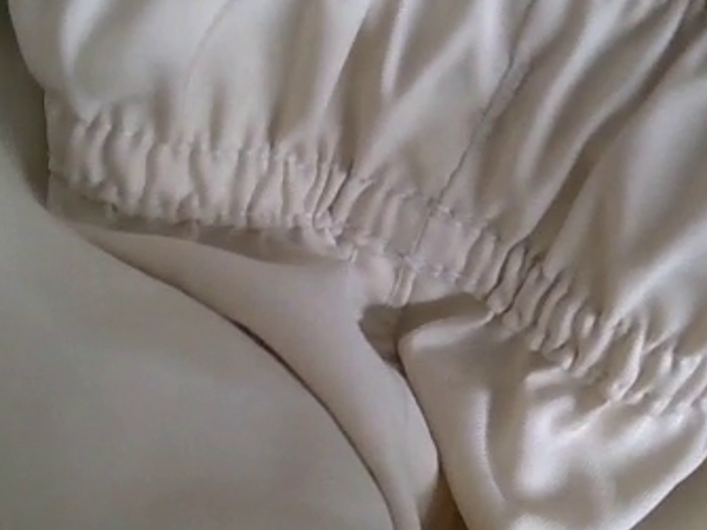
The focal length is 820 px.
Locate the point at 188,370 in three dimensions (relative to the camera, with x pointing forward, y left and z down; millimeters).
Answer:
(75, 15, 10)

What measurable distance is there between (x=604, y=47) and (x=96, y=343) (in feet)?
0.216

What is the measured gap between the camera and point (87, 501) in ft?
0.212

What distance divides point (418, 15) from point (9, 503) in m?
0.067

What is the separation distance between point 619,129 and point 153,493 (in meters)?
0.066

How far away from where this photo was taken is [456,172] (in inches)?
3.84

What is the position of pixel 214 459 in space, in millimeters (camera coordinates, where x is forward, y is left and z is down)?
(69, 12, 16)

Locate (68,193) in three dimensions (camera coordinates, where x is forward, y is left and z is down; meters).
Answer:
(0.093, 0.032, -0.008)

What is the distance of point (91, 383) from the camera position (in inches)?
2.81

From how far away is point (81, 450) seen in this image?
67 millimetres

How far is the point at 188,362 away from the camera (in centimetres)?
7.6

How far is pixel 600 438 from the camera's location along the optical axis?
0.098 metres

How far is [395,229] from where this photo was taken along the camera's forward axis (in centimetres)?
9.9

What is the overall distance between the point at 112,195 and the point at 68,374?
1.07 inches

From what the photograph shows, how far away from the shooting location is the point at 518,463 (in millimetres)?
94

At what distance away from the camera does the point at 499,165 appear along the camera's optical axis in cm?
9.8

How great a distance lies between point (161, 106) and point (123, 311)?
0.026 m
